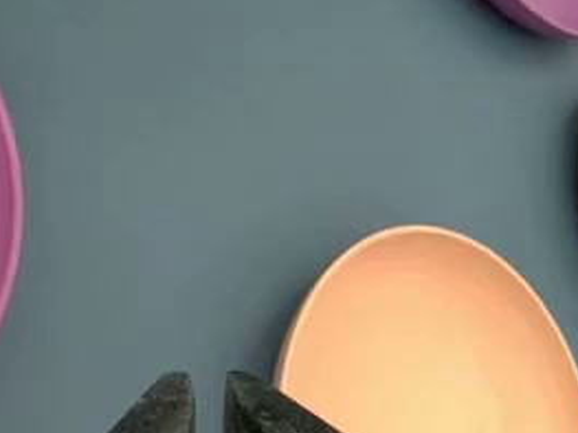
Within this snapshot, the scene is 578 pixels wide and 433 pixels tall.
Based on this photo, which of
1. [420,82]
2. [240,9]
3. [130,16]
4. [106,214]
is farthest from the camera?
[420,82]

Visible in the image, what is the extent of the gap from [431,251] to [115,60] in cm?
16.7

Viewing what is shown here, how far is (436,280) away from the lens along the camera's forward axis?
0.35m

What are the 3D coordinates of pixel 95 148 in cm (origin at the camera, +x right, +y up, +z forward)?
(-7.4, 2.6, 26.8)

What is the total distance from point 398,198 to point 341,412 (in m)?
0.12

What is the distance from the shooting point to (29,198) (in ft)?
0.80

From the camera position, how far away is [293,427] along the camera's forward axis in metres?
0.08

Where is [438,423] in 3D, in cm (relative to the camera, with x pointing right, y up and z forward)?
(6.7, -9.5, 33.6)

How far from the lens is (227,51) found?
0.33 m

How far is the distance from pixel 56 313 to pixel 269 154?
0.415ft

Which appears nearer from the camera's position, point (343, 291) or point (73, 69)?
point (73, 69)

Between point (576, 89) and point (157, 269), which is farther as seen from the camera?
point (576, 89)

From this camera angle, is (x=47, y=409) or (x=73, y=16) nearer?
(x=47, y=409)

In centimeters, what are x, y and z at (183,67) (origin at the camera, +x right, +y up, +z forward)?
(-4.6, 6.3, 30.8)

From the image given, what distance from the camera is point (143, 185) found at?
10.91 inches

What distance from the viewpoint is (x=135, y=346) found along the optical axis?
254 millimetres

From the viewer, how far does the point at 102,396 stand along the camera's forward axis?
24.0cm

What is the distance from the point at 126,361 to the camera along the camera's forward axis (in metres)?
0.25

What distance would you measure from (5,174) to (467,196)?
259 millimetres

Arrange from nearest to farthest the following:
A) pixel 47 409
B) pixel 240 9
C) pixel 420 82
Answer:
1. pixel 47 409
2. pixel 240 9
3. pixel 420 82

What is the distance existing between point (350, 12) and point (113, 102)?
15.7 cm

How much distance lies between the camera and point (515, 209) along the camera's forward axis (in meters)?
0.43

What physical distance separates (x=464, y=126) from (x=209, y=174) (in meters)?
0.18
